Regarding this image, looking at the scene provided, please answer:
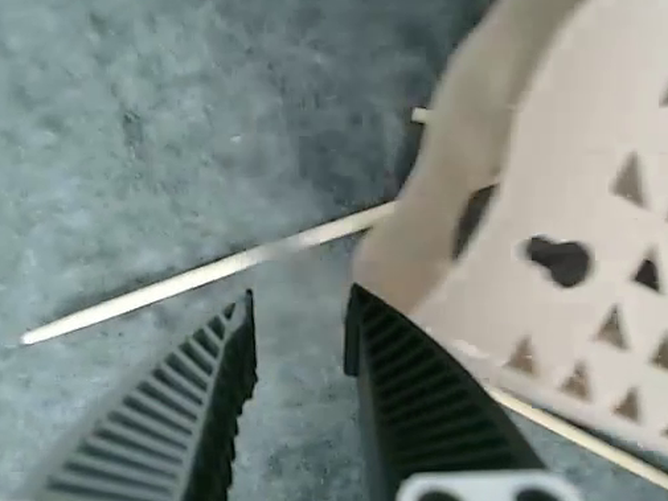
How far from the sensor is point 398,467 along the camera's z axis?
0.271 feet

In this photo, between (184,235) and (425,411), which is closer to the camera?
(425,411)

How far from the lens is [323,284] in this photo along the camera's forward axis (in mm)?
208

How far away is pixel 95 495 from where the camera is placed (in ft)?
0.260

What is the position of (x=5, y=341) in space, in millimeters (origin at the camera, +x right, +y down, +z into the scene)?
(-119, 33, 216)

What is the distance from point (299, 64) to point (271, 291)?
0.251 ft

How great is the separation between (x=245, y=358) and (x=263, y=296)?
0.083 metres

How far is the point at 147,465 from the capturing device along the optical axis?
3.32 inches

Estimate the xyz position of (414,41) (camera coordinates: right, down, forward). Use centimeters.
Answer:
(2.4, -6.2, 18.0)

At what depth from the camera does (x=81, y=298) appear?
20.9 cm

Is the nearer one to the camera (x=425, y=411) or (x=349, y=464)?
(x=425, y=411)

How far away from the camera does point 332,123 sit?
0.618 feet

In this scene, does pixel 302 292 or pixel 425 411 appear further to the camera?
pixel 302 292

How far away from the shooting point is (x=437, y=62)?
18.3 centimetres

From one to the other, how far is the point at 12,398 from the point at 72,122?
0.367ft

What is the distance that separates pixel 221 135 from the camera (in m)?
0.188

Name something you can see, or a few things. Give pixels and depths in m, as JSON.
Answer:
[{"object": "chopstick", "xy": [163, 291], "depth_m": 0.208}]

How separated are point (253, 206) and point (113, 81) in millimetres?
58
